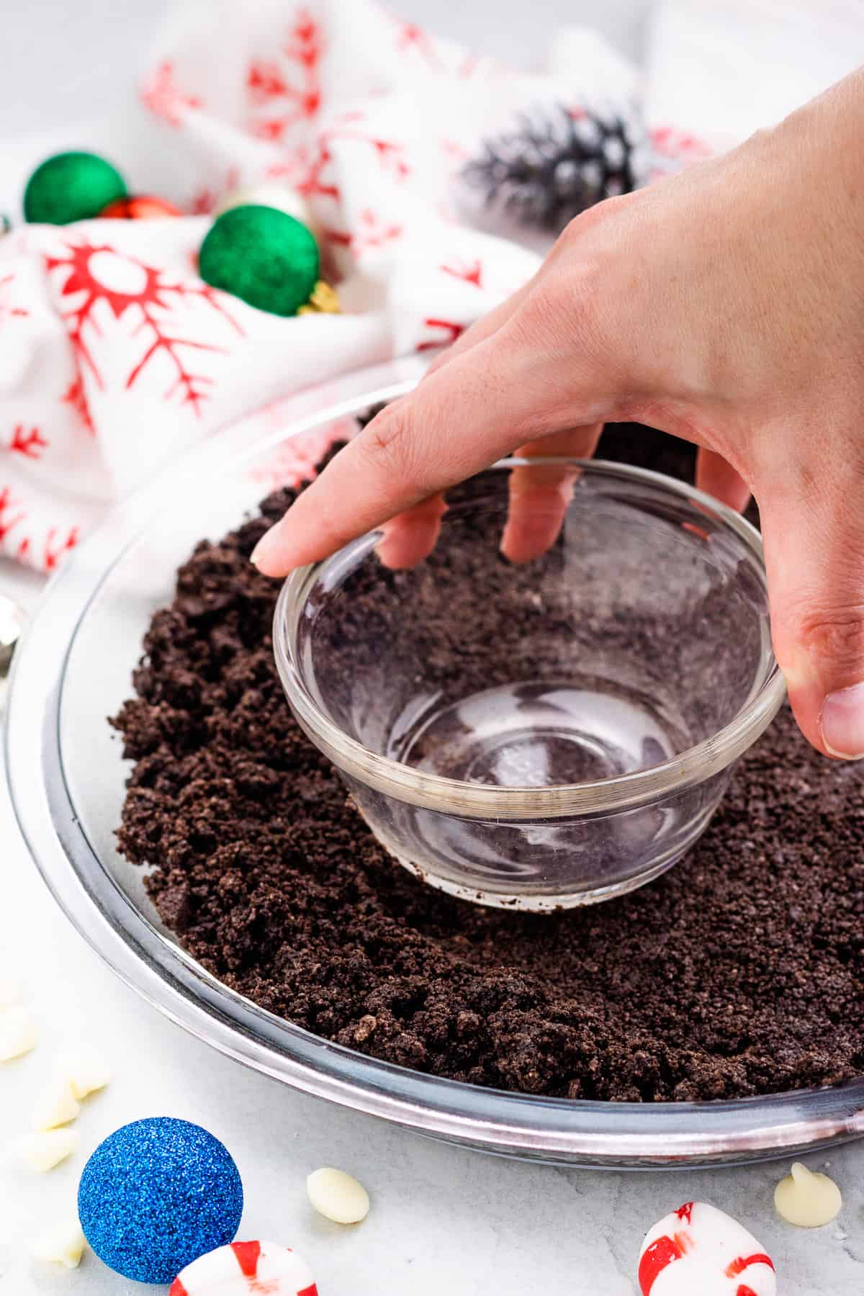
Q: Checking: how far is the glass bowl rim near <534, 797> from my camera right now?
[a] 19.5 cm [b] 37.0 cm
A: b
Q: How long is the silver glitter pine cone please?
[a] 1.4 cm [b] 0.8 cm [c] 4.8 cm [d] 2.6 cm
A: c
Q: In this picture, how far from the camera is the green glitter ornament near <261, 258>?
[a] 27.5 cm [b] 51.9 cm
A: b
